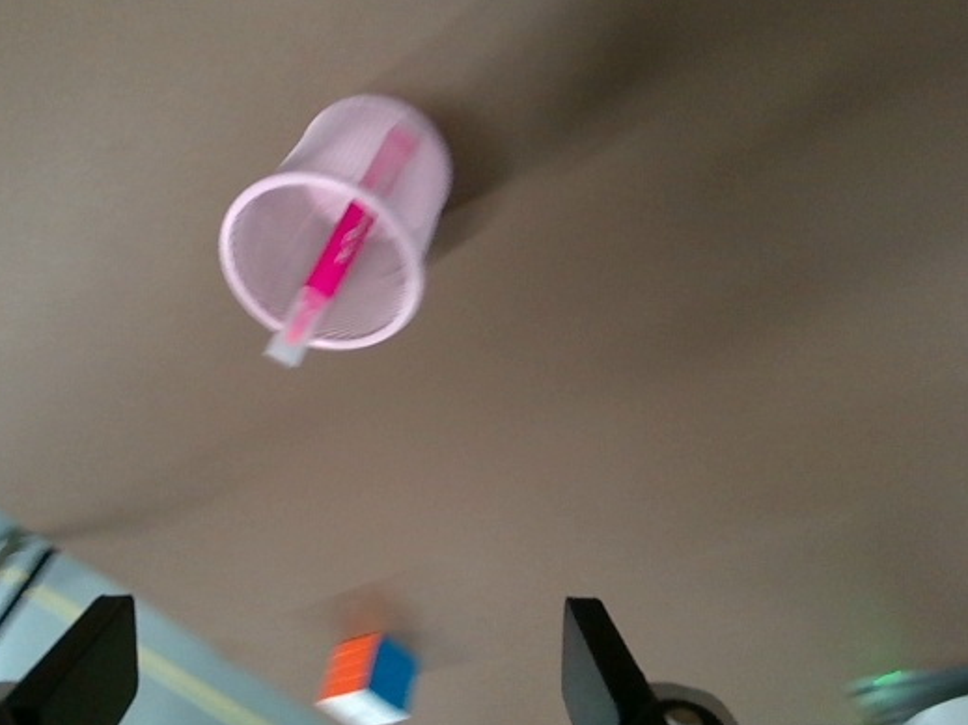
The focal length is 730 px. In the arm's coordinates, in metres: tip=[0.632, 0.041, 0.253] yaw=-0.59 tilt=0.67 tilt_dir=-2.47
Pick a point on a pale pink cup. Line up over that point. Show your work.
Pale pink cup: pixel (340, 250)
Going straight down, the gripper lands at: (496, 129)
Gap right in the picture ≈ -0.060 m
Gap up in the picture ≈ -0.032 m
Picture right, in the arm's axes = (cos(yaw), sin(yaw)) = (cos(-0.59), sin(-0.59)) = (0.831, -0.556)
Picture up, in the arm's axes = (-sin(yaw), cos(yaw)) = (0.556, 0.831)
Move = gap right · picture right + gap up · picture up = -0.060 · (0.831, -0.556) + (-0.032) · (0.556, 0.831) = (-0.068, 0.007) m
Target = tip + move = (0.632, 0.041) + (-0.068, 0.007) = (0.564, 0.048) m
Length of the move = √((-0.068)² + 0.007²) = 0.068 m
Lined up already (within 0.02 m)? 0.068 ≥ 0.02, so no
